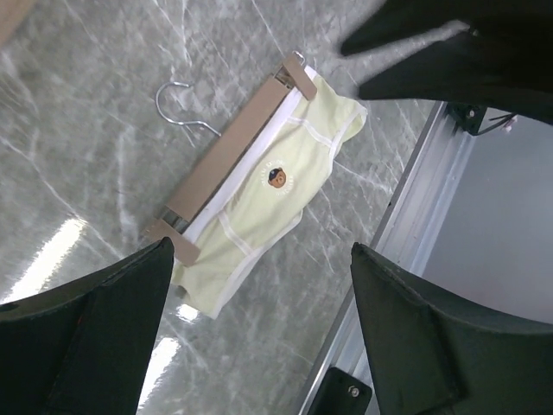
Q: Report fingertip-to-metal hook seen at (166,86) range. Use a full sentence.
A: The fingertips are 26.6 cm from the metal hook seen at (166,86).
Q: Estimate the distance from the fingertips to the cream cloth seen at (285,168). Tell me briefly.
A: Roughly 24.4 cm.
